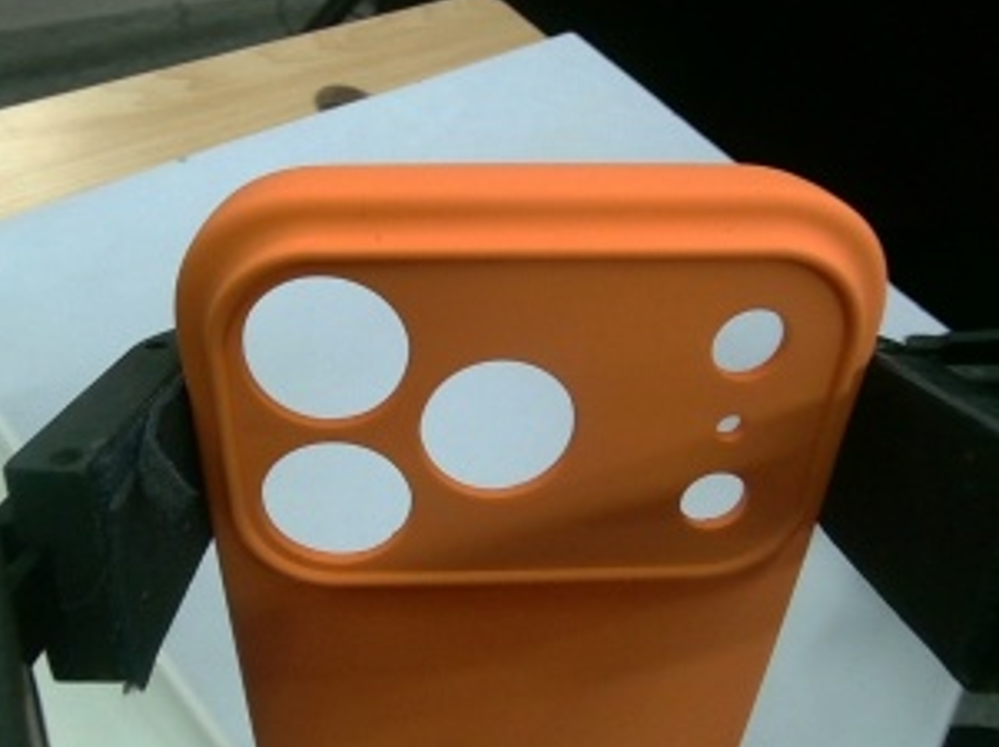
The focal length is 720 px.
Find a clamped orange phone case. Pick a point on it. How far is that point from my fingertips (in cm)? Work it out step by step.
Where the fingertips would meet: pixel (498, 364), depth ≈ 11.2 cm
Clamped orange phone case: pixel (559, 609), depth ≈ 8.2 cm
Forward = object depth - fingertip depth = 8.2 - 11.2 = -3.0 cm
Right of the fingertips ≈ 0.4 cm
Down from the fingertips ≈ 2.7 cm
Total distance = √(forward² + right² + down²) = √((-3.0)² + 0.4² + 2.7²) = 4.1 cm
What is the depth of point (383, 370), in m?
0.381
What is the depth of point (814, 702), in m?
0.340
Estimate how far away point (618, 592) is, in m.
0.081
